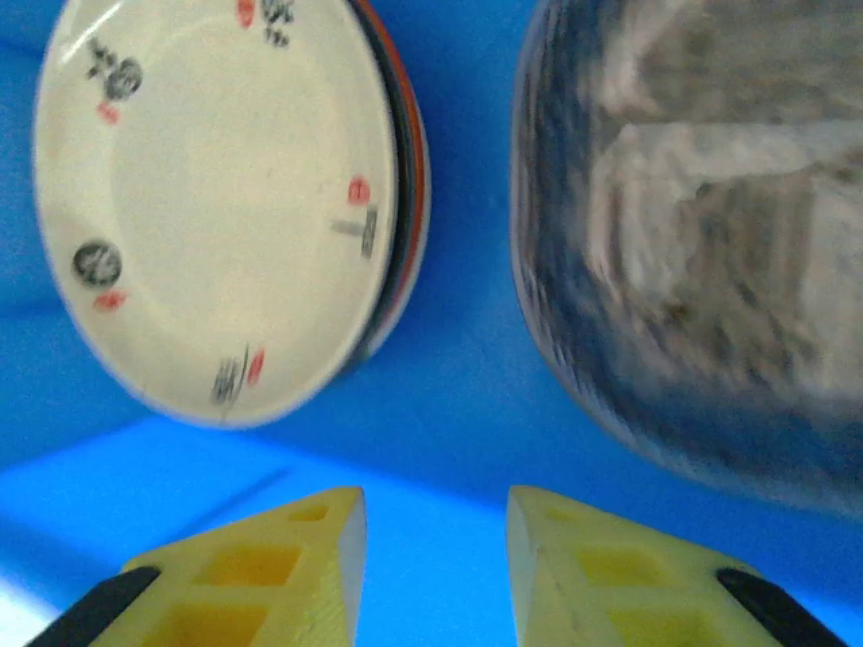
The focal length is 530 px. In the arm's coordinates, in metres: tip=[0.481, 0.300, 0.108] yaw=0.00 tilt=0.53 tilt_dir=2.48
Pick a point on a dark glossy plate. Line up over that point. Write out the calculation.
Dark glossy plate: pixel (703, 244)
Where the gripper would land: (547, 392)
Error right in the image ≈ 0.041 m
Error up in the image ≈ 0.047 m
Image right, in the arm's axes = (cos(yaw), sin(yaw)) = (cos(0.00), sin(0.00)) = (1.000, 0.000)
Image up, in the arm's axes = (-sin(yaw), cos(yaw)) = (0.000, 1.000)
Move = error right × image right + error up × image up = 0.041 × (1.000, 0.000) + 0.047 × (0.000, 1.000) = (0.041, 0.047) m
Target = tip + move = (0.481, 0.300) + (0.041, 0.047) = (0.522, 0.347) m
Length of the move = √(0.041² + 0.047²) = 0.062 m
Already lined up (within 0.02 m)? 0.062 ≥ 0.02, so no
